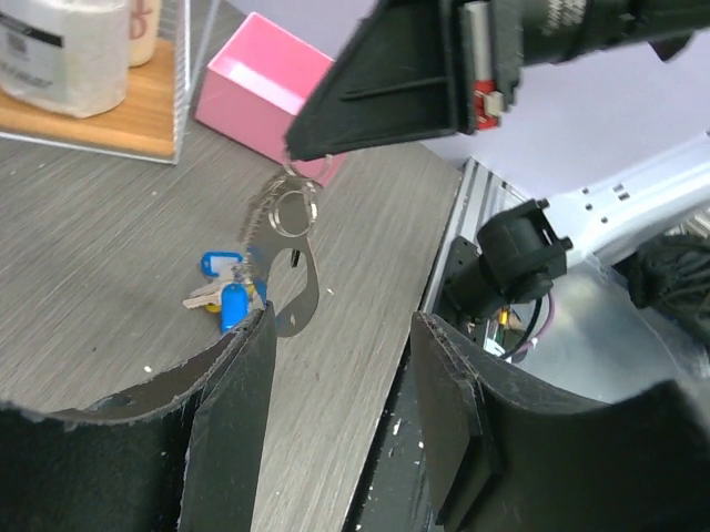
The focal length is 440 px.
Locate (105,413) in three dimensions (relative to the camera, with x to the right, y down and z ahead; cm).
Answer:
(-3.6, 2.1, 6.2)

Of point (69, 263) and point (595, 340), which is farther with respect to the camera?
point (595, 340)

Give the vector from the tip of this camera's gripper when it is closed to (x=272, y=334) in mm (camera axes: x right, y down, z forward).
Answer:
(-23, 3, -10)

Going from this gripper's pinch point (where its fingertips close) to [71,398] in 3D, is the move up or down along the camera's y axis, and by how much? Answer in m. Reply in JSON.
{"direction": "down", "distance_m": 0.070}

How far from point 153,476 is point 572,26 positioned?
214mm

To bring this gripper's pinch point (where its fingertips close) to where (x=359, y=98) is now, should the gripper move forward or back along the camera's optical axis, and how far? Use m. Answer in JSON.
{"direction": "forward", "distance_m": 0.045}

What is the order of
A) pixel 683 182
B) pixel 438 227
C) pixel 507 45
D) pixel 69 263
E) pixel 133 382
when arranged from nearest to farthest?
pixel 507 45 < pixel 133 382 < pixel 69 263 < pixel 683 182 < pixel 438 227

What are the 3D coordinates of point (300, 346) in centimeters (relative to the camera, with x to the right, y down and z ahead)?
(-5.1, 7.1, 39.6)

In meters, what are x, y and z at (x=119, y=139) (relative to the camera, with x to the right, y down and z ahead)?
(-0.224, -0.122, 0.408)

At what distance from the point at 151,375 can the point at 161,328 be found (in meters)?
0.04

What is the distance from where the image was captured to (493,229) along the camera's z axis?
1.429 feet

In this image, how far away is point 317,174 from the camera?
1.674 feet

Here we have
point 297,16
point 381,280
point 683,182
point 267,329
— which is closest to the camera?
point 267,329

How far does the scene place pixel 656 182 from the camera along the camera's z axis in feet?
1.27

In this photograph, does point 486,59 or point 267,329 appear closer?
point 267,329

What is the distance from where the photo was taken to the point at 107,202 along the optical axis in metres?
0.38

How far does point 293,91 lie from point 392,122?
434 mm

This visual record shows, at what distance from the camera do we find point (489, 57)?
174 mm

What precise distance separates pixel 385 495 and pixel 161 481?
0.34 m

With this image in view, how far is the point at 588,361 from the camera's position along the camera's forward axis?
585 mm

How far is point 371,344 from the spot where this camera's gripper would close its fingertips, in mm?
292

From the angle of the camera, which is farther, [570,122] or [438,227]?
[570,122]

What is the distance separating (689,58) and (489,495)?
0.72m

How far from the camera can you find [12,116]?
1.210 feet

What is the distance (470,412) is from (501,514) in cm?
1.7

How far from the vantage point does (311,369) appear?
0.39 m

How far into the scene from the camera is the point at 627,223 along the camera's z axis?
1.295 feet
